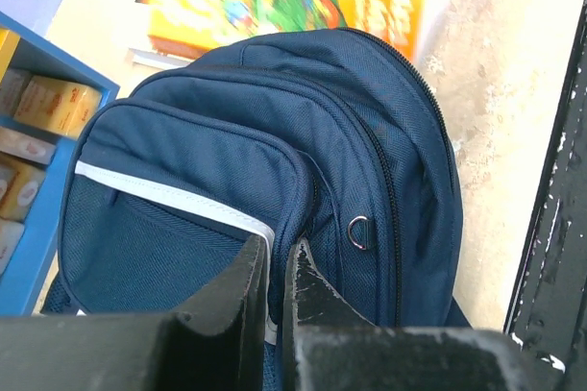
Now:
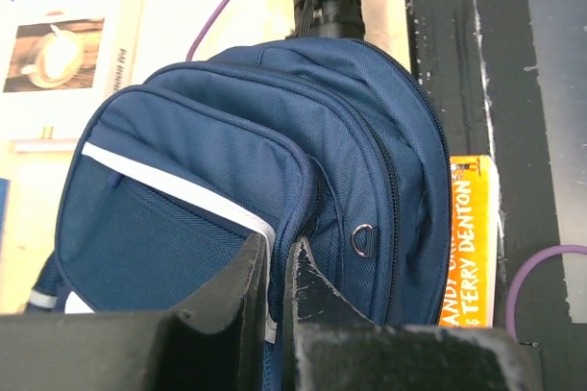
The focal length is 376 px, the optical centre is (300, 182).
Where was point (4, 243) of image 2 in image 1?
hidden
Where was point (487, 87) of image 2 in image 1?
out of view
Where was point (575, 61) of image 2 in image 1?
out of view
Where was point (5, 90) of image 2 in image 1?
[138, 0]
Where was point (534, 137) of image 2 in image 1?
out of view
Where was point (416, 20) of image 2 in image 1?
out of view
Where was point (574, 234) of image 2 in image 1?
out of view
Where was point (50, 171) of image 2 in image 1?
hidden
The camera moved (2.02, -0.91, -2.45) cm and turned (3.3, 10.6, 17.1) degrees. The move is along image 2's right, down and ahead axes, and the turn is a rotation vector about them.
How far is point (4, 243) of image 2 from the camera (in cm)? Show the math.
In image 1: hidden, so can't triangulate
Depth by eye ≈ 45.5 cm
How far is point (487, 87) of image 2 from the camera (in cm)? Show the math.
In image 1: out of view, so can't triangulate
Depth by eye ≈ 36.6 cm
